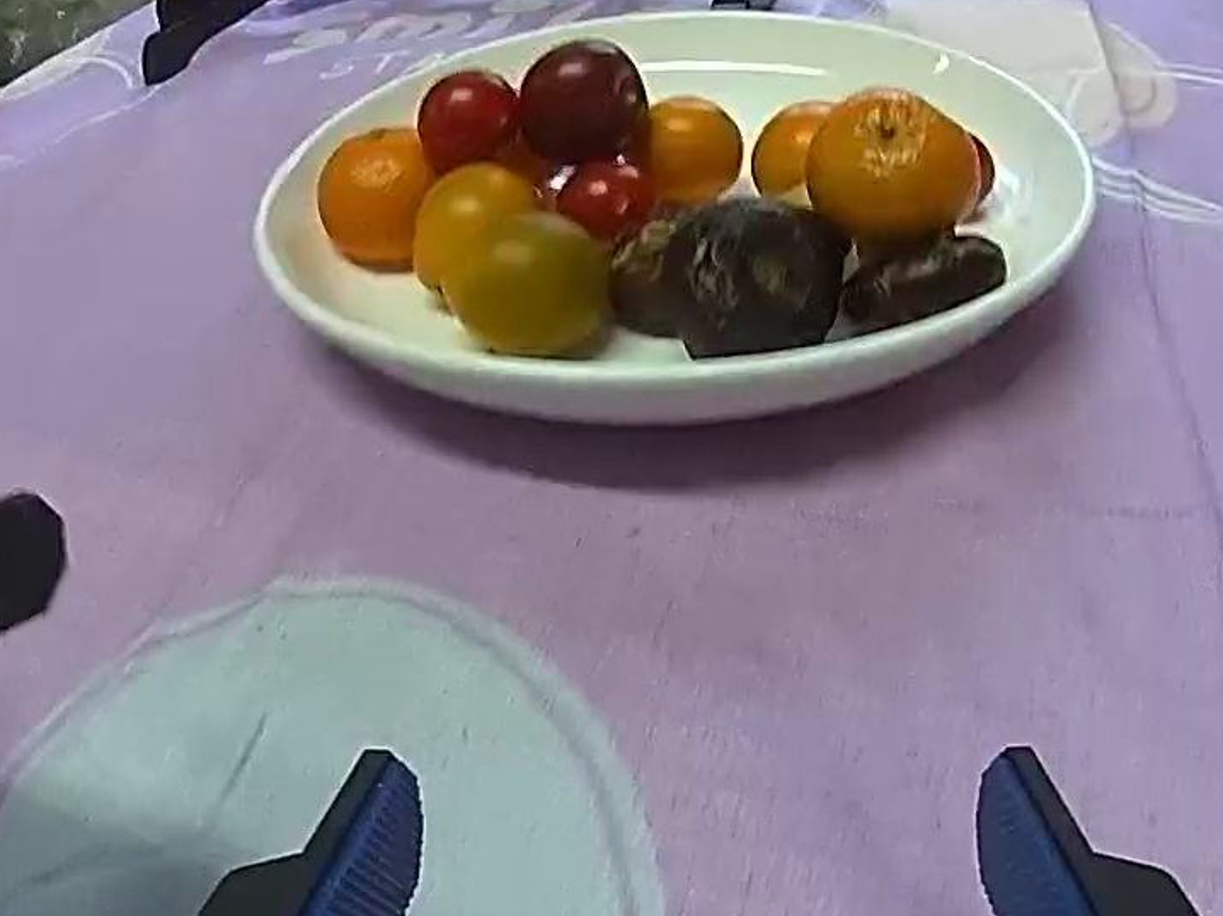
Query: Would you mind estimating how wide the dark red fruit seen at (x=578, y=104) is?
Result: From the image, the width of the dark red fruit seen at (x=578, y=104) is estimated at 37 mm.
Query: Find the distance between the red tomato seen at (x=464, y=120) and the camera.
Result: Along the camera's viewing axis, the red tomato seen at (x=464, y=120) is 290 mm out.
